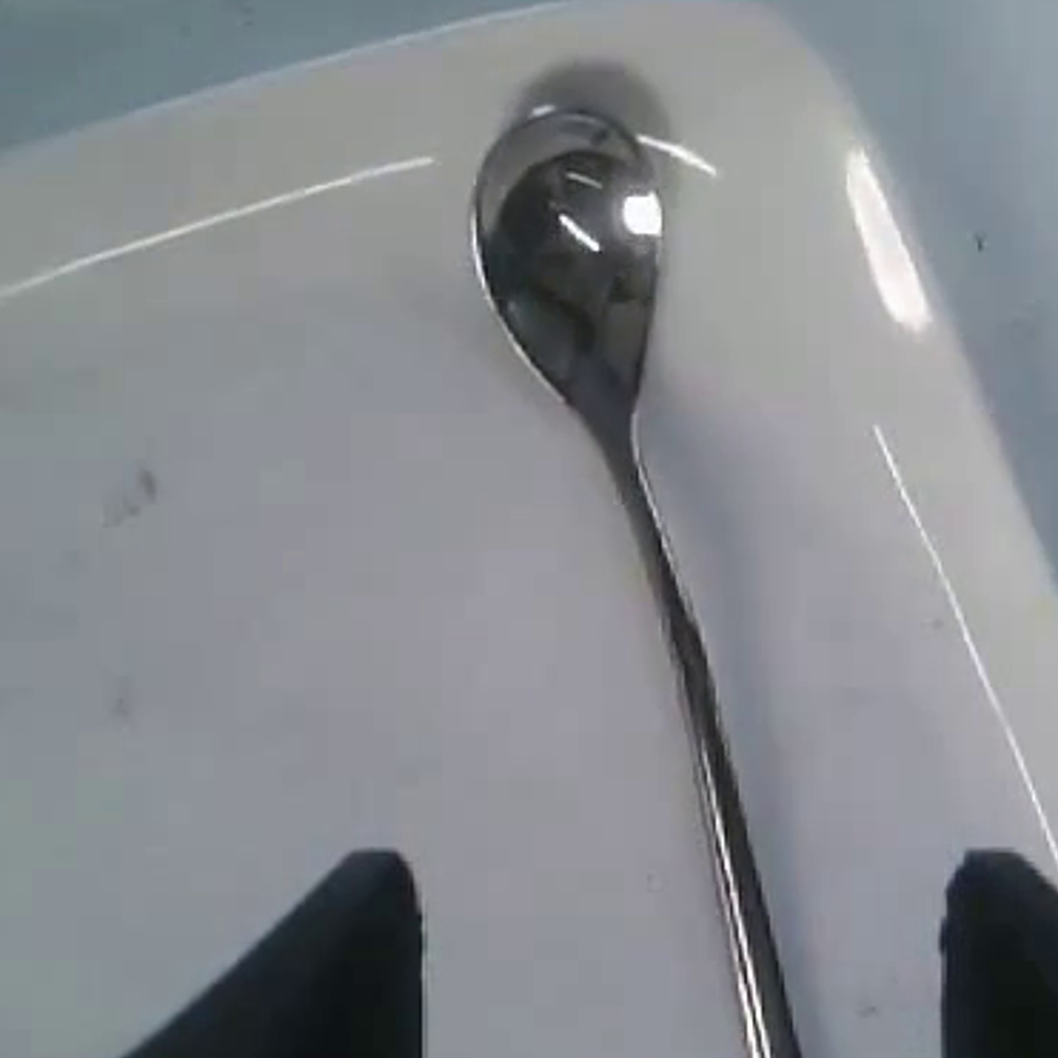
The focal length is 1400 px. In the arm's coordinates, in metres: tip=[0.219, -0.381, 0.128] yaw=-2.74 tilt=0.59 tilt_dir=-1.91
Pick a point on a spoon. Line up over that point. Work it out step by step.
Spoon: at (691, 705)
Going straight down, the gripper lands at: (414, 833)
Offset right in the image ≈ 0.043 m
Offset up in the image ≈ 0.017 m
Image right, in the arm's axes = (cos(yaw), sin(yaw)) = (cos(-2.74), sin(-2.74)) = (-0.920, -0.391)
Image up, in the arm's axes = (-sin(yaw), cos(yaw)) = (0.391, -0.920)
Move = offset right × image right + offset up × image up = 0.043 × (-0.920, -0.391) + 0.017 × (0.391, -0.920) = (-0.033, -0.032) m
New position = tip + move = (0.219, -0.381) + (-0.033, -0.032) = (0.186, -0.413) m
Length of the move = √((-0.033)² + (-0.032)²) = 0.046 m
Lined up to begin with (within 0.02 m)? 0.046 ≥ 0.02, so no
